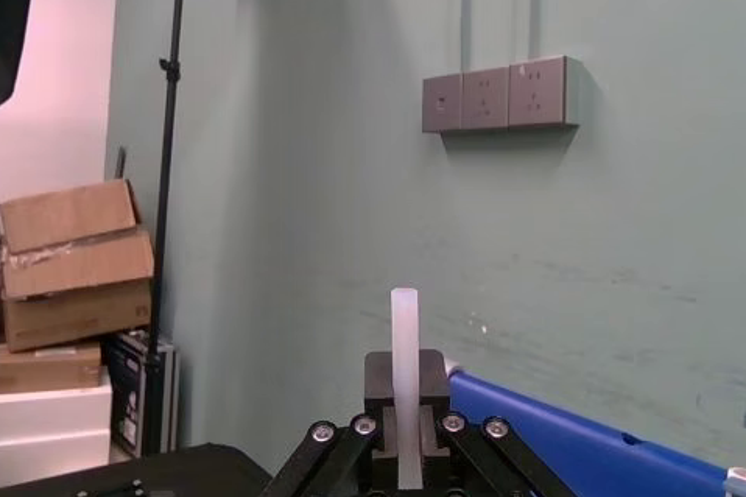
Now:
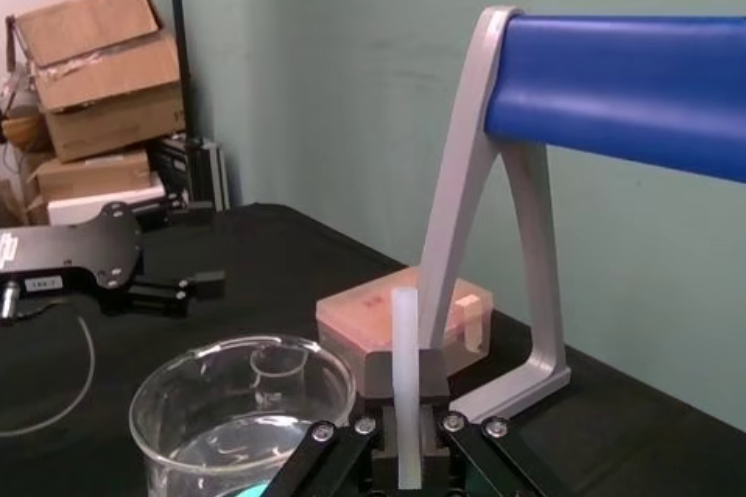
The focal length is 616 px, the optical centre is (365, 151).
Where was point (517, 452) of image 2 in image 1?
on the gripper
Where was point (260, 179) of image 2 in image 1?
[213, 388]
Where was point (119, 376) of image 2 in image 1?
out of view
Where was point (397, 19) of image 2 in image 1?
[364, 263]
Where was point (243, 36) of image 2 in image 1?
[217, 245]
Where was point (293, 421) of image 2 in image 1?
out of view
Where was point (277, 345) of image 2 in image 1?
out of view
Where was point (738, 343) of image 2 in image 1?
out of view
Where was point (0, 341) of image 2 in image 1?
out of view
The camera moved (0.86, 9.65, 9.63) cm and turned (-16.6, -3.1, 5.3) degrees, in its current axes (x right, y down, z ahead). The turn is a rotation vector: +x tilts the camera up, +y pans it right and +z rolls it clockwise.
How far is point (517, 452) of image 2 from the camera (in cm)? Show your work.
Match in image 1: it moves with the camera, so can't triangulate
Depth by eye ≈ 14.0 cm
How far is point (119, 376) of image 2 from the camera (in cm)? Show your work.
Match in image 1: out of view, so can't triangulate
Depth by eye ≈ 48.2 cm
